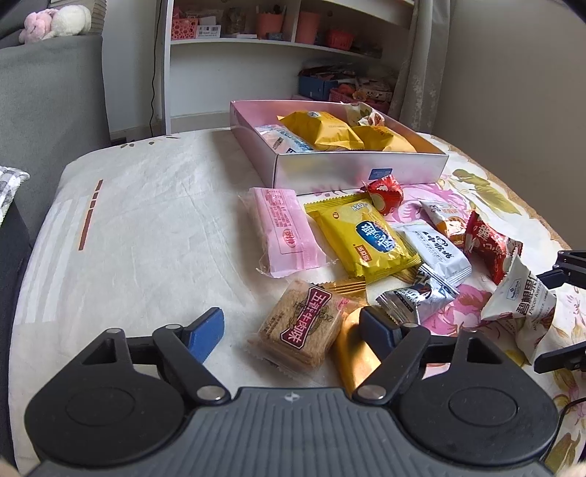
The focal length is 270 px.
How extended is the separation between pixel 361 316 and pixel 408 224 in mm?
150

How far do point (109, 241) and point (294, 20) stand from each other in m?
1.06

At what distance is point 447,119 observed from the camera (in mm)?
897

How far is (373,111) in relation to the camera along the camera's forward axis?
14.53 inches

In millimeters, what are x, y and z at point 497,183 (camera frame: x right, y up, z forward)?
(422, 136, 427)

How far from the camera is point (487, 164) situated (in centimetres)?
81.0

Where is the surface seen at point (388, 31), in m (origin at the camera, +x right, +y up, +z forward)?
(0.449, 1.000, 0.892)

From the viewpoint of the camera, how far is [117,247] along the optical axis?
18.4 centimetres

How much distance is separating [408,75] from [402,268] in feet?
3.05

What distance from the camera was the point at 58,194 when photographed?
8.61 inches

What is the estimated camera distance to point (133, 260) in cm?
17.8

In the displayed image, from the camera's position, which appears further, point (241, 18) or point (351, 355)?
point (241, 18)

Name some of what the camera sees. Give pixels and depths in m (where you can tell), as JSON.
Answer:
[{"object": "pink box", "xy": [359, 167], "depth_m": 0.266}, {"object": "pink wafer pack", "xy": [286, 230], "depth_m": 0.188}, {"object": "gold bar", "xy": [351, 352], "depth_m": 0.139}, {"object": "brown cracker packet", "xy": [303, 330], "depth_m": 0.137}, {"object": "grey sofa", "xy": [48, 91]}]

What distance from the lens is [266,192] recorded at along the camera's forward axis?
0.22m

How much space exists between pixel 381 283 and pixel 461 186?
0.29 metres

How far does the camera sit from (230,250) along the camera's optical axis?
0.657 ft

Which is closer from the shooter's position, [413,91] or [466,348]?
[466,348]

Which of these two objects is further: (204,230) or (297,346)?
(204,230)
